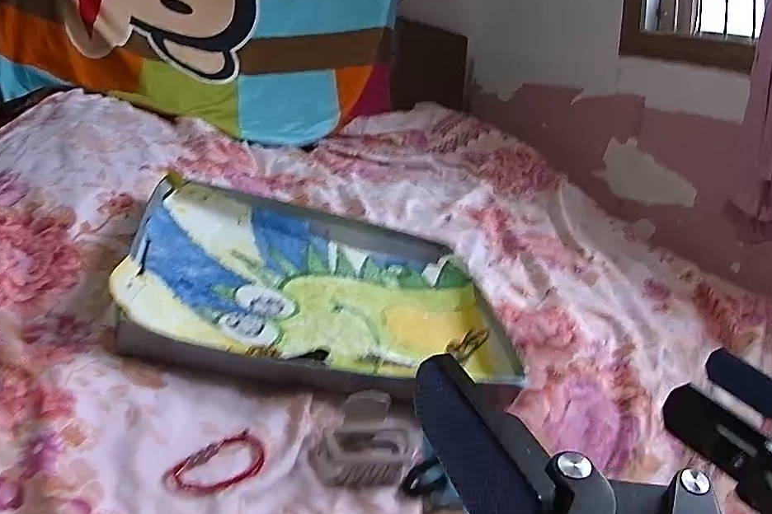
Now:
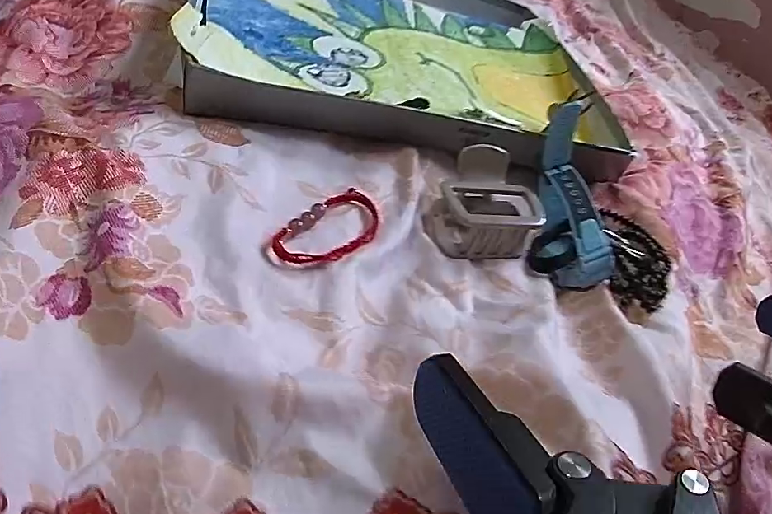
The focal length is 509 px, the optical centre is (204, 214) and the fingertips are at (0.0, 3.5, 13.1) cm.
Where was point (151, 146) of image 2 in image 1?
[83, 383]
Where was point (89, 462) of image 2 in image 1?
out of view
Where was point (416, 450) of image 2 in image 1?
out of view
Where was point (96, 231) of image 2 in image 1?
[32, 449]
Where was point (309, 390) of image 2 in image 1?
out of view
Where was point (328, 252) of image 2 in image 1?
[217, 483]
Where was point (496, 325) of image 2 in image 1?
out of view
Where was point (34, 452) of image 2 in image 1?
out of view
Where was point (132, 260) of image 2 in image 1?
[57, 477]
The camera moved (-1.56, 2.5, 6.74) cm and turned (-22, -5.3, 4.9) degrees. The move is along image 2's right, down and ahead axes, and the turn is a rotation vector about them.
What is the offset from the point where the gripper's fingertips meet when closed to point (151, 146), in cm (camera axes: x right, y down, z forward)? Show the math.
Match in image 1: (83, 383)
Lens distortion: too large to triangulate
Depth by eye: about 26.4 cm
Right of the camera = (x - centre x) * depth / focal length = (151 - 204) * 26.4 / 509 = -2.7 cm
Down from the camera = (y - centre y) * depth / focal length = (146 - 214) * 26.4 / 509 = -3.5 cm
Offset = (right, down, depth) - fingertips = (-2.7, -3.5, 26.4) - (0.0, 3.5, 13.1) = (-2.7, -7.0, 13.3) cm
Between the fingers? no
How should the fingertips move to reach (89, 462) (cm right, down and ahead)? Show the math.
Match in image 1: out of view, so can't triangulate
Depth by eye: about 15.5 cm
Right of the camera: about -3.9 cm
Down from the camera: about 8.4 cm
Offset = (right, down, depth) - fingertips = (-3.9, 8.4, 15.5) - (0.0, 3.5, 13.1) = (-3.9, 4.9, 2.4) cm
Between the fingers? no
